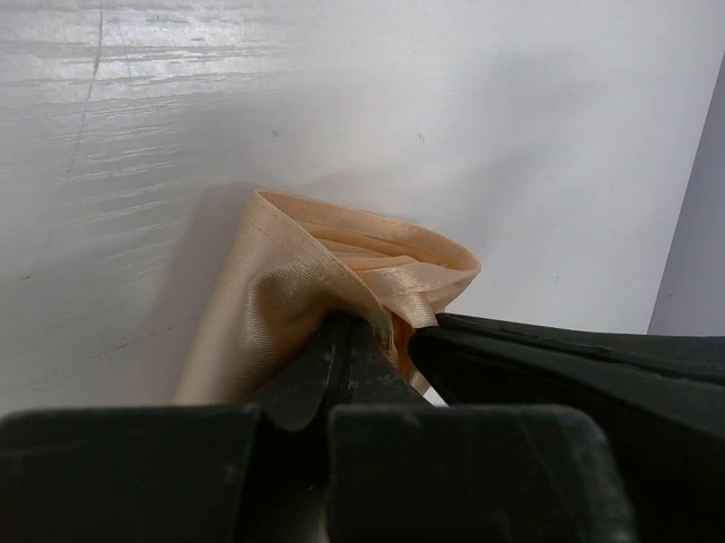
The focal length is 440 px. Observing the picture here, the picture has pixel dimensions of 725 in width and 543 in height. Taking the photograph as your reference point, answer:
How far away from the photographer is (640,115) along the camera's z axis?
309mm

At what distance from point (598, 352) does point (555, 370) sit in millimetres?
14

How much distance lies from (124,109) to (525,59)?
16.7 centimetres

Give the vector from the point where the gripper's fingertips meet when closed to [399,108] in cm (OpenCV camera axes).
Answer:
(1.7, -7.4, 0.2)

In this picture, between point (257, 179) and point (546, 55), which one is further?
point (546, 55)

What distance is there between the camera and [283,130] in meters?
0.124

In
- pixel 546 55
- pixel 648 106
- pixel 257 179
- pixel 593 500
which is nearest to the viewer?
pixel 593 500

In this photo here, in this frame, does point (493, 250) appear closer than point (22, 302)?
No

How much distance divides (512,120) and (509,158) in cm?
1.8

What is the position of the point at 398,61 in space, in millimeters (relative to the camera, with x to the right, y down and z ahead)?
(11, -71, 144)

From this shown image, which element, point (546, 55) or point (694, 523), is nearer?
point (694, 523)

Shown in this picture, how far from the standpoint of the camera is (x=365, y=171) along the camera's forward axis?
149 mm

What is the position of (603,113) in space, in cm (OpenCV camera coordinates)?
(14.3, -9.9, 26.5)

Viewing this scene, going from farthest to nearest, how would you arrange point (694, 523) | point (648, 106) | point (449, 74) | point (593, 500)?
point (648, 106) → point (449, 74) → point (694, 523) → point (593, 500)

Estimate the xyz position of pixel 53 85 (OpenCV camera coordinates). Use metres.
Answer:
(-0.062, -0.038, 0.087)

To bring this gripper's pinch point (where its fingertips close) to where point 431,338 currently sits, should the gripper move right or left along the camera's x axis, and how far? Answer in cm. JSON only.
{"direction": "right", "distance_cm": 2.4}

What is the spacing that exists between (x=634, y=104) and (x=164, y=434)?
1.159 feet

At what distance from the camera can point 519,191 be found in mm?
224

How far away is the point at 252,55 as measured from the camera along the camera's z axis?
11.2cm

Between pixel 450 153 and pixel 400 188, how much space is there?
0.030 meters

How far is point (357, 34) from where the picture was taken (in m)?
0.131

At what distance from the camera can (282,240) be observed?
0.377 ft

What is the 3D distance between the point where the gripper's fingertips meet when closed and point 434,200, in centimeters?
6.6

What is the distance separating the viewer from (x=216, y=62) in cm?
10.6

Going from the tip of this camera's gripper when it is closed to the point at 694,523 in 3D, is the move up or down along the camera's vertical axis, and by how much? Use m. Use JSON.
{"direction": "down", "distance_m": 0.035}

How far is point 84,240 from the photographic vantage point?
9.9 centimetres
